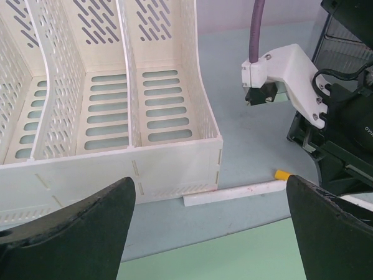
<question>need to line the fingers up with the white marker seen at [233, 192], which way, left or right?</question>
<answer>right</answer>
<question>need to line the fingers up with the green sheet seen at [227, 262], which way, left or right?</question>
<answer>right</answer>
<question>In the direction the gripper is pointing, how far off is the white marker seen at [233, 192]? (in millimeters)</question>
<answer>roughly 77 millimeters</answer>
